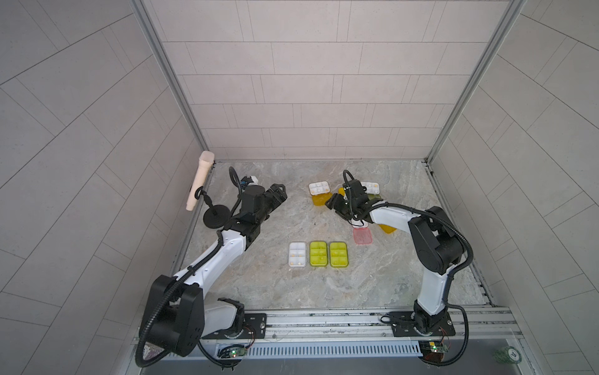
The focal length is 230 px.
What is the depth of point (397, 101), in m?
1.015
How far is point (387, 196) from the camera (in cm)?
108.6
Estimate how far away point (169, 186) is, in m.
0.901
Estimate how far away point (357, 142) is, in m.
1.191
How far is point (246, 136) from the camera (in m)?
1.146
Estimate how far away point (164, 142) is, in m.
0.874
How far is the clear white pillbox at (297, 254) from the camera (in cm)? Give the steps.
True size ≈ 10.5 cm
Edge pixels: (297, 240), (297, 268)
Size in pixels = 268 - 240 = 28 px
Distance from the camera = focal length · true size / size in pixels = 230 · 10.5 / 28 = 86.2 cm
